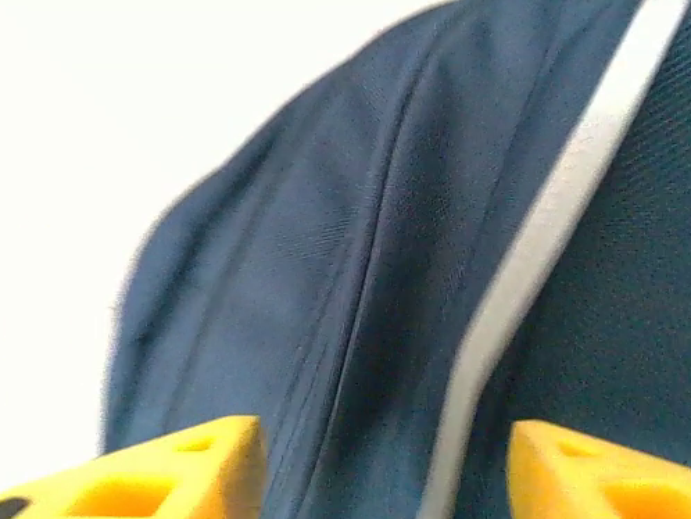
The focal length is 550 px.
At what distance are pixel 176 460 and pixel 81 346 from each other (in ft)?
1.108

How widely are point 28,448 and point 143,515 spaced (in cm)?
35.0

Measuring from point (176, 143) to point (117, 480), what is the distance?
0.358 meters

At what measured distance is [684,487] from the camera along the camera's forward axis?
66 mm

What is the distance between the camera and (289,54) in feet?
1.283

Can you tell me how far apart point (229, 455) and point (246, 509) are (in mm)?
15

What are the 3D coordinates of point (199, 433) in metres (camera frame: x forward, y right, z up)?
(0.085, -0.022, -0.027)

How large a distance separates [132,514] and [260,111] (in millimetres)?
338

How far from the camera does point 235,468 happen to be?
80 mm

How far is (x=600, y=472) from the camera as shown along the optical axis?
70 millimetres

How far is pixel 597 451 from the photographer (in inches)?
2.99

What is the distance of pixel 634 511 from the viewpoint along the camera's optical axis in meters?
0.070

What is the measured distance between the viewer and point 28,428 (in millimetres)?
370

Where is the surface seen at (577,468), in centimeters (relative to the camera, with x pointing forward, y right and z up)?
(7.1, 3.1, -2.8)

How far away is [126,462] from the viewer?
0.247 ft

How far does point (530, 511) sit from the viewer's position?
0.082 meters

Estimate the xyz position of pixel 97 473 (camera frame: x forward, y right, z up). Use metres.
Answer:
(0.073, -0.032, -0.028)

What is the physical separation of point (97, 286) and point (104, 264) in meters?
0.016
